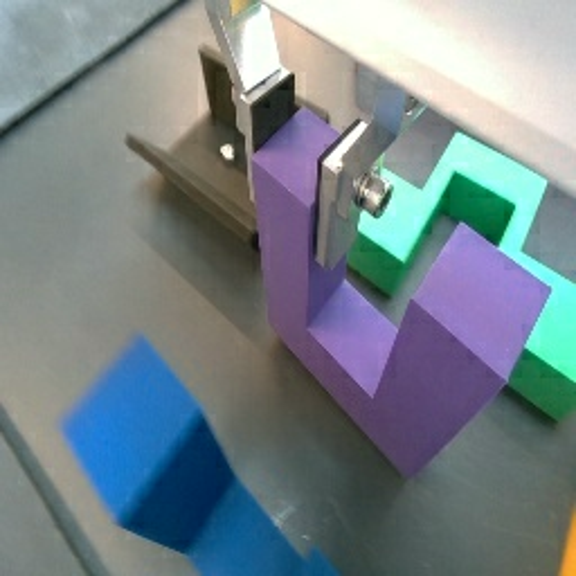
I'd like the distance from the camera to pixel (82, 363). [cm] 22.1 cm.
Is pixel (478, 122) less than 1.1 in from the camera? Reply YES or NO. NO
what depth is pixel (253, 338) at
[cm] The camera is 22.2 cm from pixel (253, 338).
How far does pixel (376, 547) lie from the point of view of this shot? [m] I'd say 0.170 m.
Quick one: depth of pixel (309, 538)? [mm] Pixel (309, 538) sits about 173 mm away.
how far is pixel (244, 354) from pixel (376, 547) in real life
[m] 0.106 m
